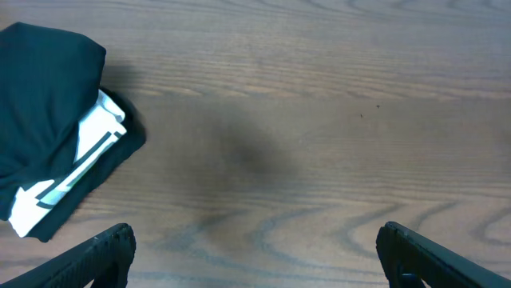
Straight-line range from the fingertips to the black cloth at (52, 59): 29.3 centimeters.
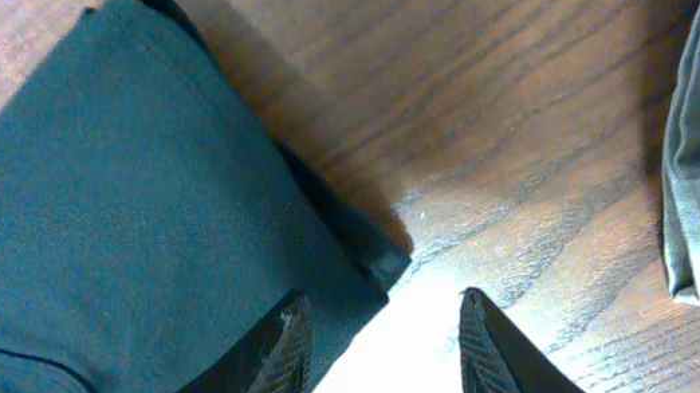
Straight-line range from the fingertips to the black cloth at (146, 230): 9.4 centimeters.
